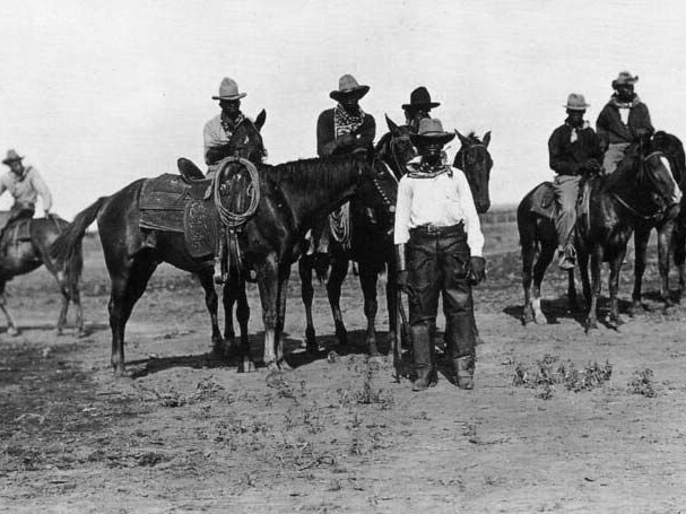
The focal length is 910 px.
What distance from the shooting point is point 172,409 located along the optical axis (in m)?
8.85

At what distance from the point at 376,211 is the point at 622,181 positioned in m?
4.34

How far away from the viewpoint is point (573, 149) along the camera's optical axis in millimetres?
13411

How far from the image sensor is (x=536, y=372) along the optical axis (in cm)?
966

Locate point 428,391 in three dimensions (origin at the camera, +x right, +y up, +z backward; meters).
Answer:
(0.83, -1.29, -8.76)

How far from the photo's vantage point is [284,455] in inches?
261

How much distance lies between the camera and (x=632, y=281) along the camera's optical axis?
1894cm

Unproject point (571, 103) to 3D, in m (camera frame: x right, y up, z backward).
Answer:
(3.32, 2.24, -13.29)

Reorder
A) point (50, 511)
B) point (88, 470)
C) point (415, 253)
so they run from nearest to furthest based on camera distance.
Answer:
point (50, 511) → point (88, 470) → point (415, 253)

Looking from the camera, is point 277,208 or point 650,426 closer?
point 650,426

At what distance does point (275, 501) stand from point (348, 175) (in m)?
4.88

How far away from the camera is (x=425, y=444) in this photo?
22.4ft

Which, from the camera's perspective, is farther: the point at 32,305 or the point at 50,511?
the point at 32,305

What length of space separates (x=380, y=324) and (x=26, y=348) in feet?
19.3

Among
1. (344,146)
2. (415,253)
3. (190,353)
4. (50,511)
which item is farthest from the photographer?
(190,353)

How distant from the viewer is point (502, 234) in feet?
91.1

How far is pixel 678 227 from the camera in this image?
630 inches

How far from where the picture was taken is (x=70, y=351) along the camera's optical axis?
46.9ft

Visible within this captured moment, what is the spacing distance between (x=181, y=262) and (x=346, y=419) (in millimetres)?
3870

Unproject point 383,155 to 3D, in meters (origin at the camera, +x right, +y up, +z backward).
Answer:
(0.46, 1.16, -10.36)

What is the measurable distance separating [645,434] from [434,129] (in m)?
3.23

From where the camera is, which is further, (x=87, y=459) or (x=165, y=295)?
(x=165, y=295)

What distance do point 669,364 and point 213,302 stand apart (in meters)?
5.93
